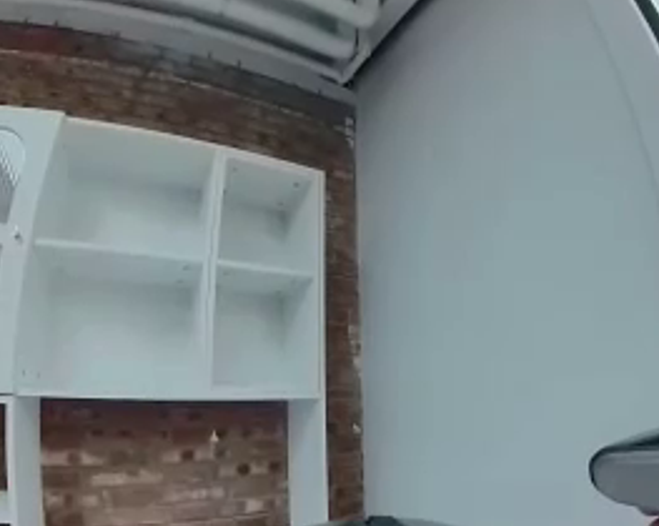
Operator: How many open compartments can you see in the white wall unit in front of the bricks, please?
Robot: There are four open compartments in the white wall unit.
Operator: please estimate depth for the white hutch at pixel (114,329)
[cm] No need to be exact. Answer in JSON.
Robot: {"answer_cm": 94}
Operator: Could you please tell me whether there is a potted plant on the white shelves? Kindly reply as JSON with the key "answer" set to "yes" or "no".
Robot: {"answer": "no"}
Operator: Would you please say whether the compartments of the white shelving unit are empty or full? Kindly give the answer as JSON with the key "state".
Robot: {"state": "empty"}
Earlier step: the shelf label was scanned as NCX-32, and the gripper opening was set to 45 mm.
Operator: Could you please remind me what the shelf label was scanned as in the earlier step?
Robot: The shelf label was scanned as NCX-32.
